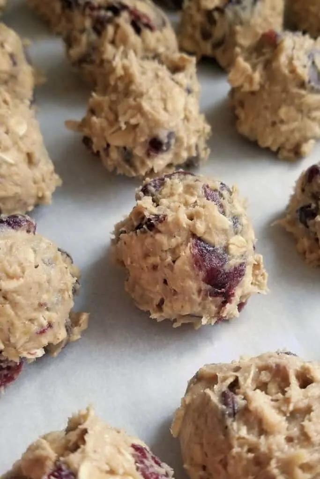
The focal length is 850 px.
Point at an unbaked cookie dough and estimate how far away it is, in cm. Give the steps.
Location: (189, 251)
Edges: (152, 180), (225, 318)
Size in pixels = sqrt((225 - 152)^2 + (318 - 180)^2) = 156 px
True size ≈ 4.0 cm
Depth = focal length * true size / size in pixels = 850 * 4.0 / 156 = 21.8 cm
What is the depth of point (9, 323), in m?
0.206
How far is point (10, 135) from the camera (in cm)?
23.4
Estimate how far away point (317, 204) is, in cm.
23.7
